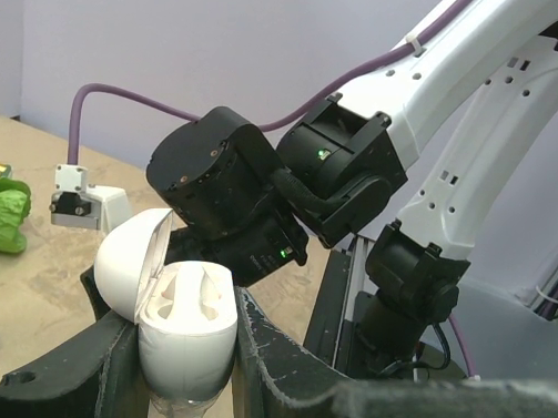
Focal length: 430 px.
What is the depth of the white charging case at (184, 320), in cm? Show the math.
Real size ≈ 4.9 cm
Endpoints: (131, 219), (221, 389)
Apparent size = √((221 − 131)² + (389 − 219)²) = 192 px
Distance from the camera = focal length × real size / apparent size = 430 × 4.9 / 192 = 11.0 cm
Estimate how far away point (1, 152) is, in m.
0.723
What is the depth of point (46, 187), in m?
0.651
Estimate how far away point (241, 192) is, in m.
0.258
